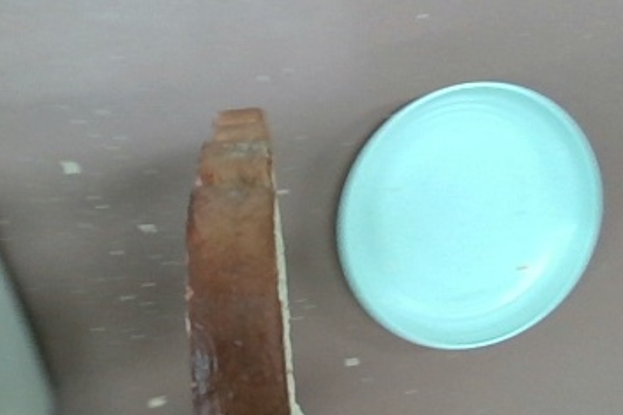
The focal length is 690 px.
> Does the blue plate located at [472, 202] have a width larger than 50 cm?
No
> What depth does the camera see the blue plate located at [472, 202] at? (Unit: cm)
51.3
